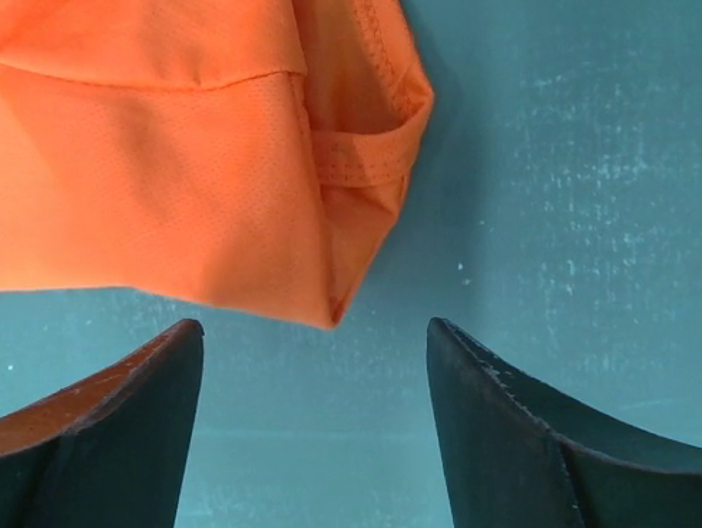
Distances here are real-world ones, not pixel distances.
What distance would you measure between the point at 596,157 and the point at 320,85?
79mm

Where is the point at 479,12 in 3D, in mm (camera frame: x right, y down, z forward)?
(34, -68, 151)

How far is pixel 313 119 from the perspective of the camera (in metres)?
0.152

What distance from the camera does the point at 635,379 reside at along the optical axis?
0.176 metres

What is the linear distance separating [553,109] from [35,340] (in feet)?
0.650

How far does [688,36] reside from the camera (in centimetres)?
14.5

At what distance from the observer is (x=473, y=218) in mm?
169

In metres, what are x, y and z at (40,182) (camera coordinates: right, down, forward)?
(-0.102, -0.027, 0.179)

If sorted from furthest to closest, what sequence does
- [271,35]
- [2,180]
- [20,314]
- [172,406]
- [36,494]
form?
1. [20,314]
2. [2,180]
3. [271,35]
4. [172,406]
5. [36,494]

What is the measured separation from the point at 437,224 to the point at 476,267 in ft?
0.059

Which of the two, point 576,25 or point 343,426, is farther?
point 343,426

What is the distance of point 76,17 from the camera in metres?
0.147

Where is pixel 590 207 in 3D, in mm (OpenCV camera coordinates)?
(68, -16, 162)

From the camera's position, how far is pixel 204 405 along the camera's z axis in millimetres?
206

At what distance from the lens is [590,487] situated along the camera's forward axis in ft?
0.205

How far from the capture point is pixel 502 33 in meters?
0.151

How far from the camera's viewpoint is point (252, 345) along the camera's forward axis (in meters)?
0.194

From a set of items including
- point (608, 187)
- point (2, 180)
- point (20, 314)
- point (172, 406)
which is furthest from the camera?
point (20, 314)

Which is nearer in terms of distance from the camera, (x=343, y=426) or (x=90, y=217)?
(x=90, y=217)

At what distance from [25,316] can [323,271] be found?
0.130m

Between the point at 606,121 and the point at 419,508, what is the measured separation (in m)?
0.144

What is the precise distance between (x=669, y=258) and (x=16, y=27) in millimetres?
197
